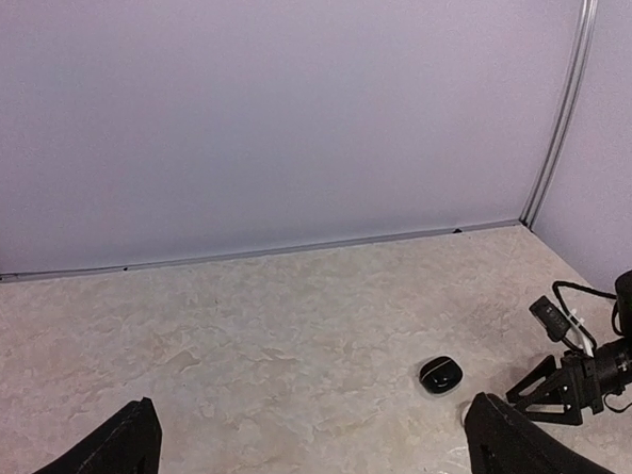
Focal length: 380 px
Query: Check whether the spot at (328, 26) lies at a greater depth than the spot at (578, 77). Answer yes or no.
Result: No
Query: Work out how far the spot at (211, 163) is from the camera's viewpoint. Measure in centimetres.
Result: 54.5 cm
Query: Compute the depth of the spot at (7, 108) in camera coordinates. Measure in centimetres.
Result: 38.0 cm
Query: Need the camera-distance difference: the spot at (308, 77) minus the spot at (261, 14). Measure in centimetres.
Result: 7.3 cm
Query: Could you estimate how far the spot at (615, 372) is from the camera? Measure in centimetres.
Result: 30.7 cm
